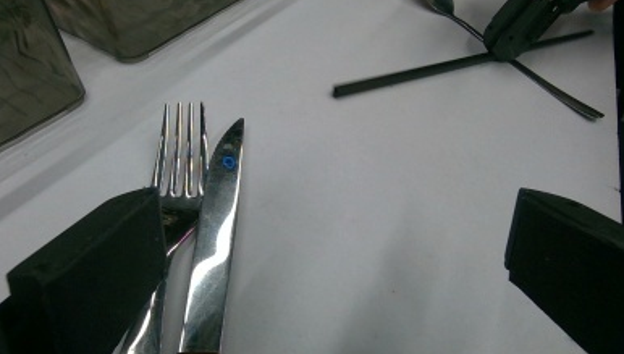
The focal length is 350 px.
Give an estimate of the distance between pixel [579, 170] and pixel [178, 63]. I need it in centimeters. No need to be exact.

About 23 centimeters.

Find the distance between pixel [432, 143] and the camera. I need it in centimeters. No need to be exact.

About 19 centimeters.

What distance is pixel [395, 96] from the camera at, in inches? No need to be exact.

About 8 inches.

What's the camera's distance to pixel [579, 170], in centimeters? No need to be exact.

About 19 centimeters.

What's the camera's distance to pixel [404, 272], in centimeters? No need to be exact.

About 14 centimeters.

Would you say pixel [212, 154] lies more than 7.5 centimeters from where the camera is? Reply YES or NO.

YES.

